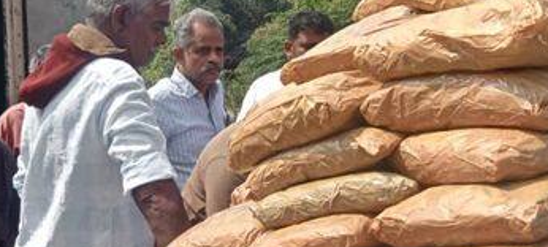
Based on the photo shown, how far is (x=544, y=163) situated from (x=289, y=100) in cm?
60

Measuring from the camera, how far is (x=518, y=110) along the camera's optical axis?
179 centimetres

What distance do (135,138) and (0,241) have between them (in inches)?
59.9

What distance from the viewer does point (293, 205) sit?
6.60 feet

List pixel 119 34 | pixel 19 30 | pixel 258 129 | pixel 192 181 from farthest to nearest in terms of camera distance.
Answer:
pixel 19 30 > pixel 192 181 > pixel 119 34 > pixel 258 129

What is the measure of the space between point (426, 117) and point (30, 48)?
6.23 metres

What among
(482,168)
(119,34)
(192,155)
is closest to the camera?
(482,168)

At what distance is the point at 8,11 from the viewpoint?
24.7 ft

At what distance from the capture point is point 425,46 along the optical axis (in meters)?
1.92

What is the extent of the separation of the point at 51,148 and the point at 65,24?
5.37 metres

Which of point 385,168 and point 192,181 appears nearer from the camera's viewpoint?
point 385,168

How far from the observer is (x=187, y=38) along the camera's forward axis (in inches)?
172

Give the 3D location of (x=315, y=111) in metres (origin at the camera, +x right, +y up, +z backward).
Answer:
(0.09, 0.03, -2.04)

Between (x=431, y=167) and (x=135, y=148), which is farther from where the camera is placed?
(x=135, y=148)

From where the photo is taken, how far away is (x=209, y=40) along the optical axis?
14.3ft

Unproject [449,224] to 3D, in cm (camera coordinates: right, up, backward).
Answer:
(34, -19, -176)

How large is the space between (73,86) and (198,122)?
1.89 metres

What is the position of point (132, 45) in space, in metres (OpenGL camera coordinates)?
(-0.40, 0.22, -2.54)

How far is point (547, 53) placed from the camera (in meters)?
1.84

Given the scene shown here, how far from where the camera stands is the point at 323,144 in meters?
2.05

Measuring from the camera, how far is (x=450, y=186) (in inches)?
73.1

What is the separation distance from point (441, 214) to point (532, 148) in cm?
22
